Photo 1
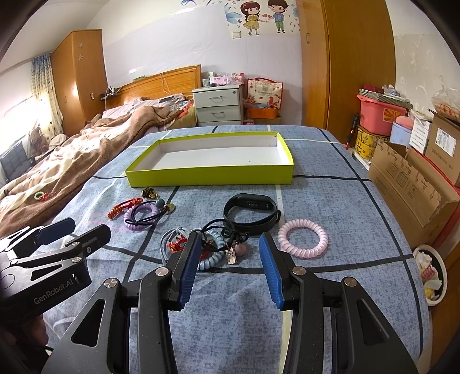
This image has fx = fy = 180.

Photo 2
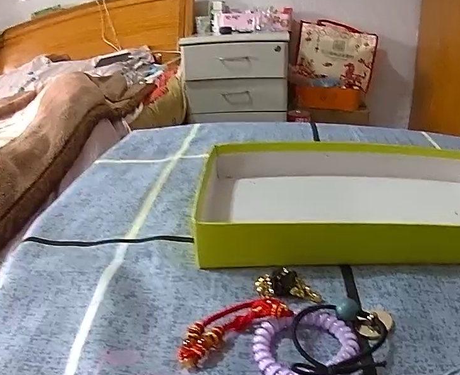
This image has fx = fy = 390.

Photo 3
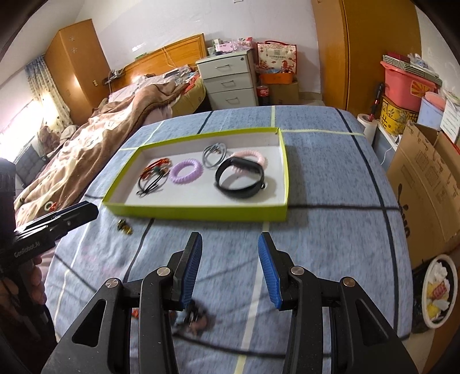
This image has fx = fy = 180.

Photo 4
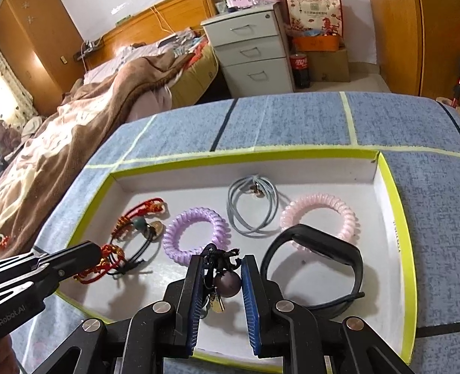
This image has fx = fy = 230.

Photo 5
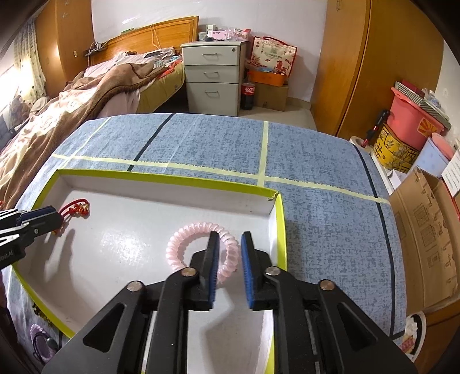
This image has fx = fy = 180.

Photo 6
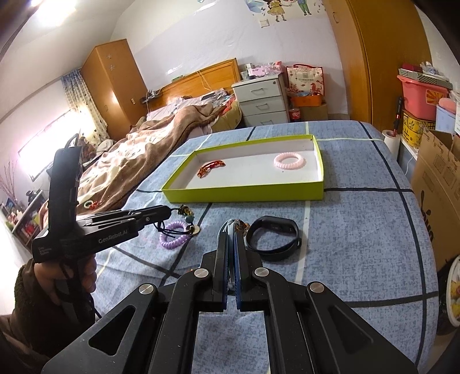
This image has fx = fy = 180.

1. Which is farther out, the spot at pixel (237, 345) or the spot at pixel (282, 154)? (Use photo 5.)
The spot at pixel (282, 154).
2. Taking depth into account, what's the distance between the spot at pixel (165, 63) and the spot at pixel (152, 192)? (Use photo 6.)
Roughly 88.7 inches.
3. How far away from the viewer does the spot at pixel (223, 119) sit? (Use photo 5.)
Roughly 10.0 inches.
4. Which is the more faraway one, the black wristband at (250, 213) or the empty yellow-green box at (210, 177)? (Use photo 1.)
The empty yellow-green box.
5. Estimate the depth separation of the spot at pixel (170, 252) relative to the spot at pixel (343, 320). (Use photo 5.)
Roughly 3.1 inches.
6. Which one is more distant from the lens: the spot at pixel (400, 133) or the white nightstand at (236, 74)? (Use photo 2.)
The white nightstand at (236, 74).
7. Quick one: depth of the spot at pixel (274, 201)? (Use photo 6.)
Roughly 9.9 inches.
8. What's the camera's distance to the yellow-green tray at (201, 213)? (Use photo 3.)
Roughly 7.8 inches.
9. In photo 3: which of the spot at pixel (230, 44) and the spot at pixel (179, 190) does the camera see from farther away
The spot at pixel (230, 44).
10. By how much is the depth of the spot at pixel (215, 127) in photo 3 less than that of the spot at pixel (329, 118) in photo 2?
52.7 inches.
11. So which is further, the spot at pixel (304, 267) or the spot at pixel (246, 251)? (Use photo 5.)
The spot at pixel (304, 267).
